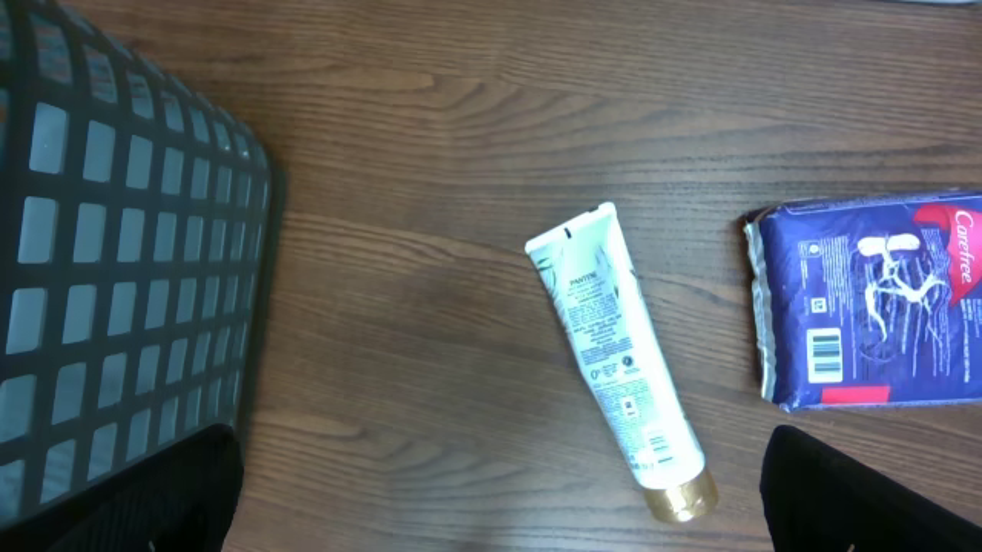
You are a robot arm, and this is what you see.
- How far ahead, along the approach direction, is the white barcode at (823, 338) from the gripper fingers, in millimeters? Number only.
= 182
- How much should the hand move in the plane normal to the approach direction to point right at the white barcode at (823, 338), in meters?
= right: 0.199, then down: 0.092
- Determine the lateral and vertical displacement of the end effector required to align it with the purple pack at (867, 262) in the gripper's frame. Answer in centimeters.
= right: 22.1, then down: 4.8
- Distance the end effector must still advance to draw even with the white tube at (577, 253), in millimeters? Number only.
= 249
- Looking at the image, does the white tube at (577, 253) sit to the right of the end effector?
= Yes
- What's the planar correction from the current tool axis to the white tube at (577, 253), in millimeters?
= right: 59, then down: 66
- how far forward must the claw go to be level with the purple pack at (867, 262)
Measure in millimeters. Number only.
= 195
